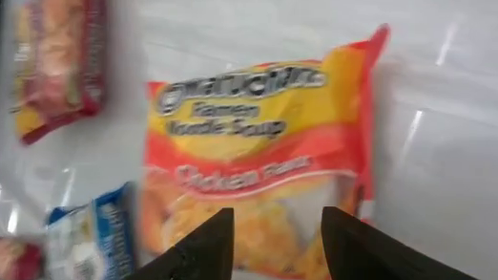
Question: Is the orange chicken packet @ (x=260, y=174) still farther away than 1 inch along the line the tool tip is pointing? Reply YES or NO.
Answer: YES

